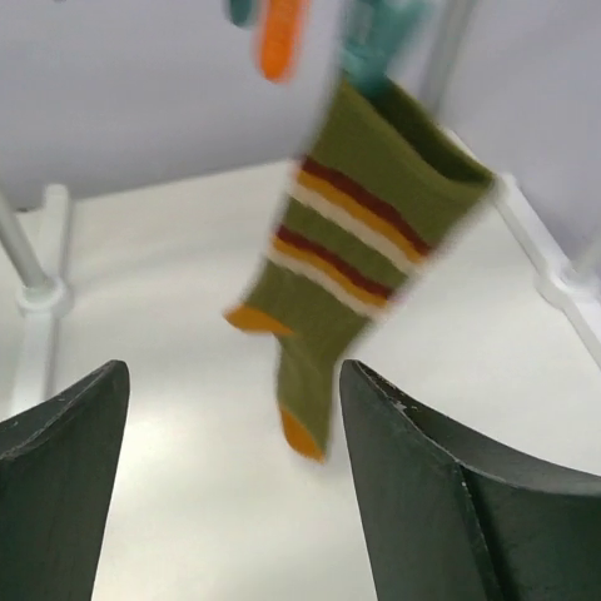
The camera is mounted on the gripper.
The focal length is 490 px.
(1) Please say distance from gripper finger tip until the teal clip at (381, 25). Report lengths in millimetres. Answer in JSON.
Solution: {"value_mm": 113}
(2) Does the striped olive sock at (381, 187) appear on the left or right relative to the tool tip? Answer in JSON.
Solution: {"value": "right"}
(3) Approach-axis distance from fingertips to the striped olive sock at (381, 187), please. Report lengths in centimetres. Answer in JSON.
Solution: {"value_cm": 7.4}
